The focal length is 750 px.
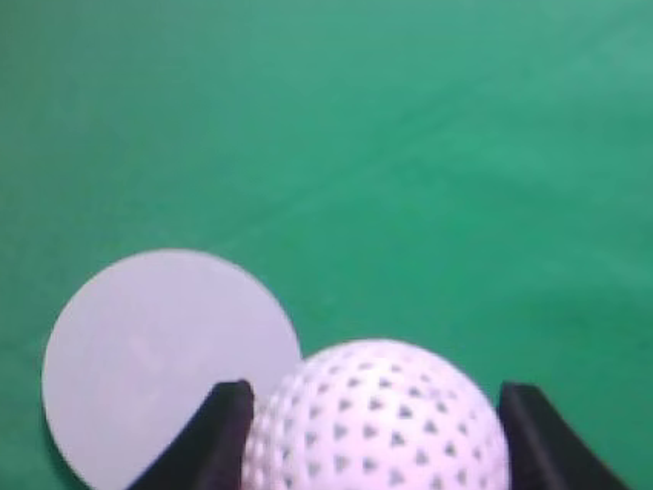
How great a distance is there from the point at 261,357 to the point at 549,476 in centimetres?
24.4

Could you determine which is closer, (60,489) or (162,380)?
(162,380)

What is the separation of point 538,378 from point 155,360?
16.4 cm

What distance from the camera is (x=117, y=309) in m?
0.34

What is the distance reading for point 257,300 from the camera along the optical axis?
32.6 cm

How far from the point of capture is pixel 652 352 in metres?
0.28

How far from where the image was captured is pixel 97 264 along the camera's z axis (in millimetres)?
357

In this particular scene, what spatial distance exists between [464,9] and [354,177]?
81 millimetres

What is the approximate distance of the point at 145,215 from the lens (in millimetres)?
350

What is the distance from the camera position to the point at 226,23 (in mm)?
339

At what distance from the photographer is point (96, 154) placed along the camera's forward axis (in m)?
0.36

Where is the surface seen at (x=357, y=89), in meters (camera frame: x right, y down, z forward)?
(0.013, -0.065, 0.318)

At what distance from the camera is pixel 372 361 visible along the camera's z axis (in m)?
0.10

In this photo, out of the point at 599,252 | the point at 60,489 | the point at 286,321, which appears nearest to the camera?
the point at 599,252

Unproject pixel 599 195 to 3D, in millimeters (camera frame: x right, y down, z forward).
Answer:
(105, -19, 285)

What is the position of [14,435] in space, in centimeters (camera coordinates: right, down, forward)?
(-14.7, 9.0, 36.9)

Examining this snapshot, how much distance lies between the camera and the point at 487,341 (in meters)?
0.30

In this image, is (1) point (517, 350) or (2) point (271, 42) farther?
(2) point (271, 42)

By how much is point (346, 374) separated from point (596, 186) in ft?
0.70

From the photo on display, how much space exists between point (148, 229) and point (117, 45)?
8.7 centimetres

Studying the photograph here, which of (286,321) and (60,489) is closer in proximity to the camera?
(286,321)

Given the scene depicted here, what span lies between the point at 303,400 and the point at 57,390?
10.75 inches

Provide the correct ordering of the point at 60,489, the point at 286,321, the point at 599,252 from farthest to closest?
the point at 60,489, the point at 286,321, the point at 599,252
